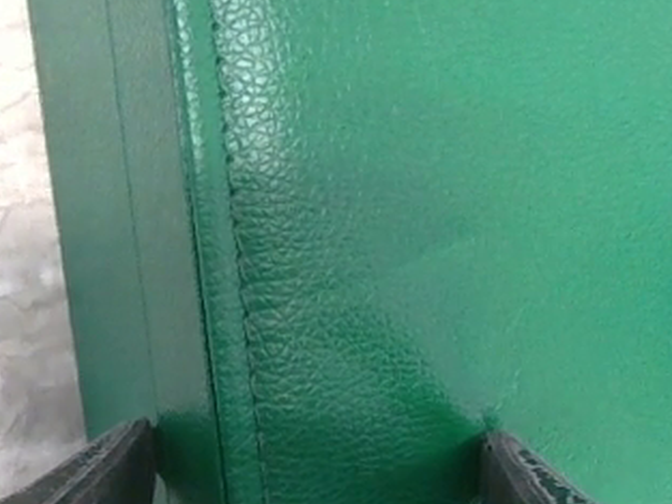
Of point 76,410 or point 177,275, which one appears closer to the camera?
point 177,275

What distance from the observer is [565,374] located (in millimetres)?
151

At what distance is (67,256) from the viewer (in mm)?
186

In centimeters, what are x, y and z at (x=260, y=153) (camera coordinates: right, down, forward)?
(-1.0, -1.4, 12.1)

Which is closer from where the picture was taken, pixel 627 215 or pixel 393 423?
pixel 393 423

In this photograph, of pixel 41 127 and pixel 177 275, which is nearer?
pixel 177 275

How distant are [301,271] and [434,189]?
27 mm

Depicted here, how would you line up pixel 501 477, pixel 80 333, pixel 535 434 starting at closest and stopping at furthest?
pixel 501 477, pixel 535 434, pixel 80 333

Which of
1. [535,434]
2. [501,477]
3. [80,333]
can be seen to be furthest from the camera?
[80,333]

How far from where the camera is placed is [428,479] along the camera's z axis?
13.6 cm

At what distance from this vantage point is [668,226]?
0.536 feet

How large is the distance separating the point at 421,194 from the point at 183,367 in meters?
0.046

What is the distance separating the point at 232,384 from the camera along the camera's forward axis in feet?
0.392

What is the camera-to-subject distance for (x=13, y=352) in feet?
0.615

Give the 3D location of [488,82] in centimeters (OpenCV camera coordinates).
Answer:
(2.5, -2.7, 14.0)

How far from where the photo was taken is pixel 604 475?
0.157 meters

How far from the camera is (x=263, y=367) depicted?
0.398 ft

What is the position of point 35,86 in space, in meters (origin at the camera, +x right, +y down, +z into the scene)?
(-0.065, -0.036, 0.189)

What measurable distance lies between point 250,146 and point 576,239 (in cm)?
6.4

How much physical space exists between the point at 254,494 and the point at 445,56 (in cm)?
7.4

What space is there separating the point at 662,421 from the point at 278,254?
0.092 m

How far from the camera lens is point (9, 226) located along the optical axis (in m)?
0.187

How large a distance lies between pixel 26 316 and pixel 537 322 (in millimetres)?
113
